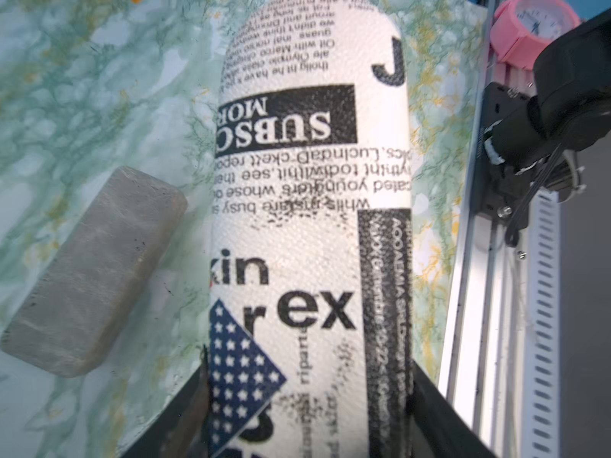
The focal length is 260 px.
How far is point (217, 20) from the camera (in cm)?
35.8
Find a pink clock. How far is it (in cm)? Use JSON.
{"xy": [529, 28], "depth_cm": 39.7}
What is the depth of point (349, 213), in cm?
6.7
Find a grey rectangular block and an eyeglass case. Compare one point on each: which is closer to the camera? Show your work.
Grey rectangular block: at (93, 273), depth ≈ 21.7 cm
Eyeglass case: at (307, 178), depth ≈ 6.9 cm
Comparison: 6.9 < 21.7
Closer to the camera: eyeglass case
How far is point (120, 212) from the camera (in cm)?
23.4
